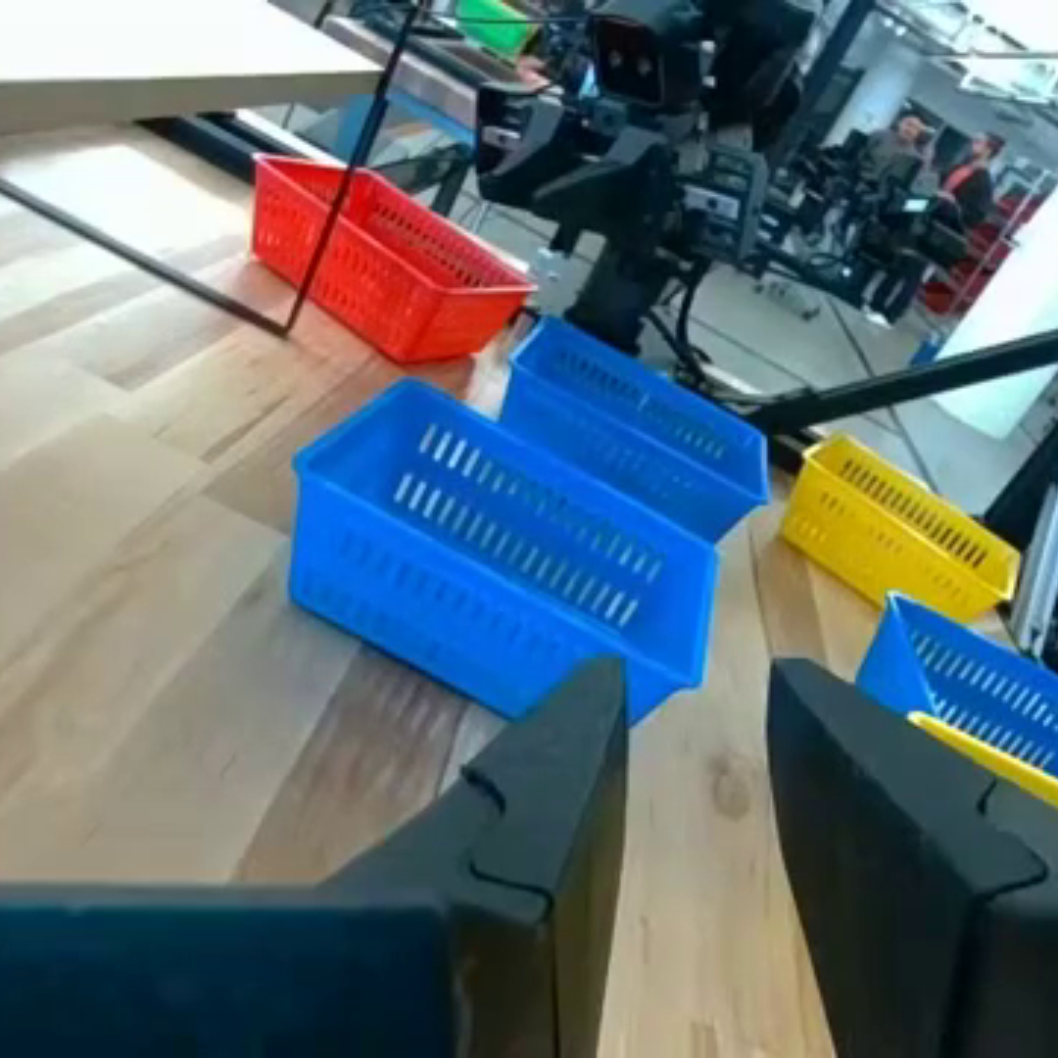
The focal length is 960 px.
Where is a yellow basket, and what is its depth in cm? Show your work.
Location: (891, 539)
Endpoints: (801, 476), (990, 607)
Size in pixels = sqrt((990 - 801)**2 + (607 - 476)**2) = 230 px
Real size ~ 14.9 cm
Depth = focal length * real size / size in pixels = 960 * 14.9 / 230 = 62.2 cm
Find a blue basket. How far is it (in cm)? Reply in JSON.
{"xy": [551, 556], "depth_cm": 42.5}
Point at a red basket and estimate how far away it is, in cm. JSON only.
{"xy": [415, 283], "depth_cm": 54.4}
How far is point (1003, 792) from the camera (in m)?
0.072
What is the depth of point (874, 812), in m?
0.074
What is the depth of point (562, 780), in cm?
7.4
